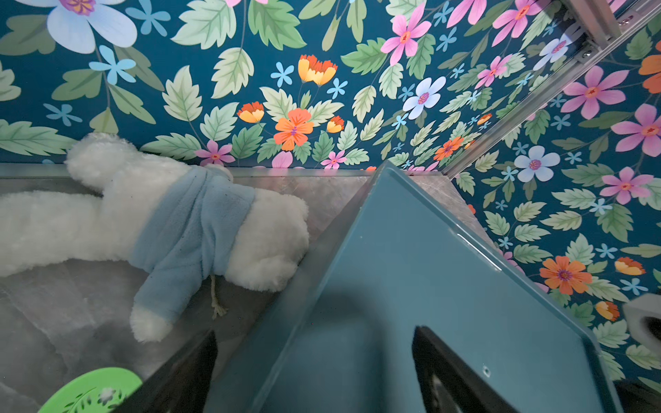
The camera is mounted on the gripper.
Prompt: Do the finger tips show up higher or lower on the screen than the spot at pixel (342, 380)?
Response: higher

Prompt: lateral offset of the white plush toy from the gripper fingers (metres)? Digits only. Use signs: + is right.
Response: -0.127

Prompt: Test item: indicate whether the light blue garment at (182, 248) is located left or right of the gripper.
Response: left

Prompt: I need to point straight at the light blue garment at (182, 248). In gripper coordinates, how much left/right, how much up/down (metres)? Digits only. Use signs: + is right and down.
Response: -0.134, 0.047

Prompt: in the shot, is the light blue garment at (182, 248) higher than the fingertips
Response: yes

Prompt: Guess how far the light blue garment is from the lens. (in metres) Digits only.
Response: 0.225

